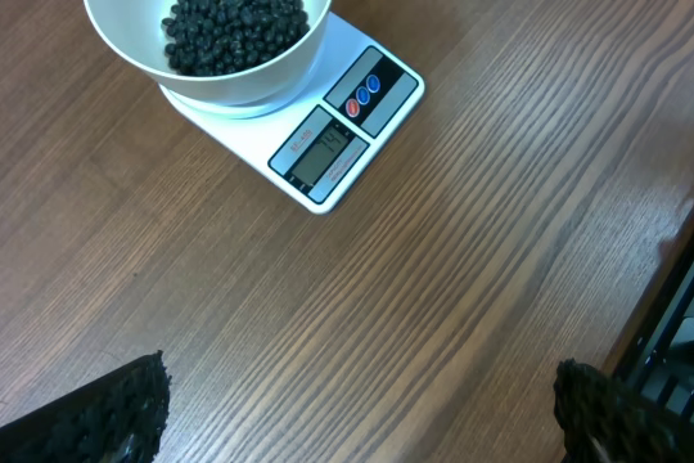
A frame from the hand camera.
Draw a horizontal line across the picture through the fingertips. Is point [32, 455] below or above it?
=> below
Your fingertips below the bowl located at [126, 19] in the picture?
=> yes
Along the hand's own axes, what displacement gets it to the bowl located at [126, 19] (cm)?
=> left: 17.7 cm, then up: 7.9 cm, then forward: 26.3 cm
